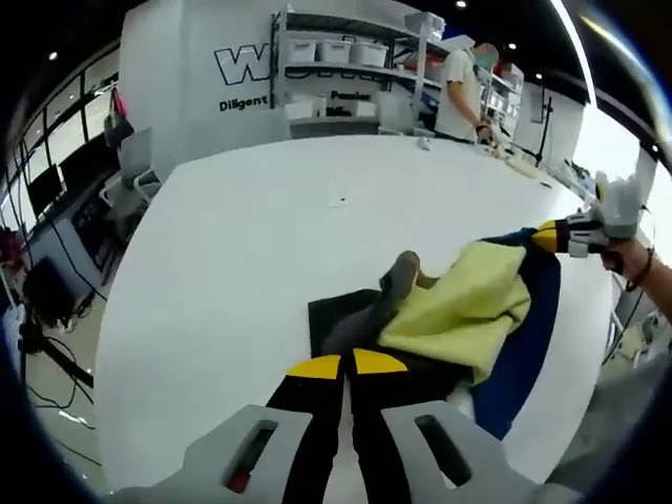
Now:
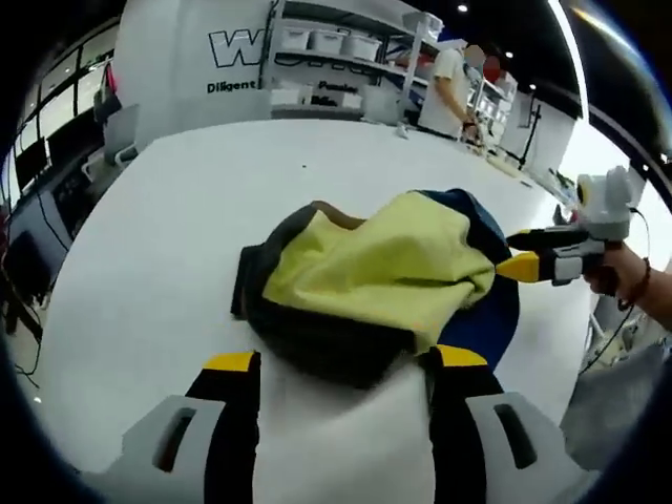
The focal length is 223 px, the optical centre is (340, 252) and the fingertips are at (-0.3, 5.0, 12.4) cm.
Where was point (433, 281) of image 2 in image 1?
[484, 319]
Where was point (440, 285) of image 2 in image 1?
[487, 321]
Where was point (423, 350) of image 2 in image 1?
[479, 380]
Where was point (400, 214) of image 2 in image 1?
[471, 266]
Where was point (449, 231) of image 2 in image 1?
[508, 274]
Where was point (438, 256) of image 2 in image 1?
[496, 298]
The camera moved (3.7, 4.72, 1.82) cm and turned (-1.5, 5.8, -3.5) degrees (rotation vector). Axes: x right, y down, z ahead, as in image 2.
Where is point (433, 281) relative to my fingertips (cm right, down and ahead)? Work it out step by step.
In image 1: (484, 319)
Lens distortion: too large to triangulate
Estimated depth: about 17.3 cm
Right of the camera: about 7.7 cm
Down from the camera: about 2.5 cm
From the fingertips = (right, down, depth) - fingertips = (7.7, 2.5, 17.3) - (-0.3, 5.0, 12.4) = (8.0, -2.5, 4.9) cm
Between the fingers? no
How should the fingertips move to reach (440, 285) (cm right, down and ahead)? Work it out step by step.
In image 1: (487, 321)
Lens distortion: too large to triangulate
Estimated depth: about 17.4 cm
Right of the camera: about 8.4 cm
Down from the camera: about 2.8 cm
From the fingertips = (right, down, depth) - fingertips = (8.4, 2.8, 17.4) - (-0.3, 5.0, 12.4) = (8.7, -2.2, 5.0) cm
Between the fingers? no
